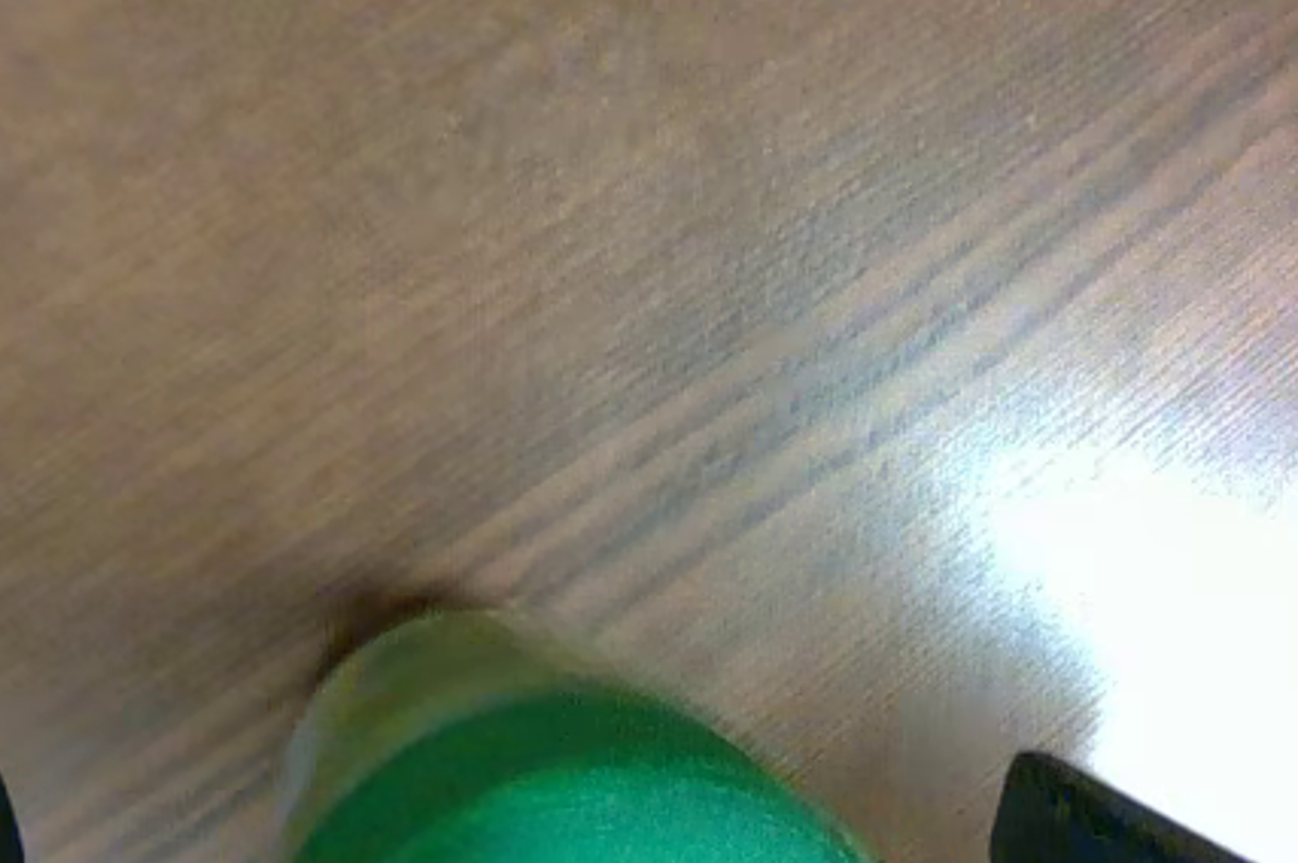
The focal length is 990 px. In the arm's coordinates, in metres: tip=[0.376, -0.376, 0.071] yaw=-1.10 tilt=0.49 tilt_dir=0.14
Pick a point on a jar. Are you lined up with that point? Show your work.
Jar: pixel (573, 858)
Going straight down, the gripper lands at: (504, 813)
Offset right in the picture ≈ 0.005 m
Offset up in the picture ≈ -0.001 m
Picture right, in the arm's axes = (cos(yaw), sin(yaw)) = (cos(-1.10), sin(-1.10)) = (0.454, -0.891)
Picture up, in the arm's axes = (-sin(yaw), cos(yaw)) = (0.891, 0.454)
Move = offset right × picture right + offset up × picture up = 0.005 × (0.454, -0.891) + (-0.001) × (0.891, 0.454) = (0.001, -0.005) m
New position = tip + move = (0.376, -0.376) + (0.001, -0.005) = (0.377, -0.381) m
Distance to move = √(0.001² + (-0.005)²) = 0.005 m
Lined up (within 0.02 m)? 0.005 < 0.02, so yes
